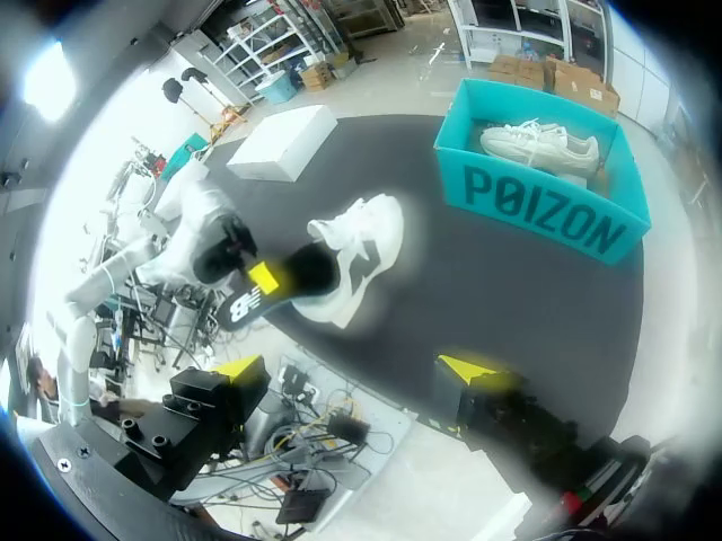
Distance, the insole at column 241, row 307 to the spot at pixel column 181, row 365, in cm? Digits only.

248.2

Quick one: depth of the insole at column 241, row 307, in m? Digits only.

0.290

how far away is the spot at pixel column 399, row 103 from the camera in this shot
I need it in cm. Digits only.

187.0

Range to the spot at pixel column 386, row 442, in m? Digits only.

0.893

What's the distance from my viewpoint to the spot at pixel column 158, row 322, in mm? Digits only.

1593

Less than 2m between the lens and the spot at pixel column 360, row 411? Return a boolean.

True

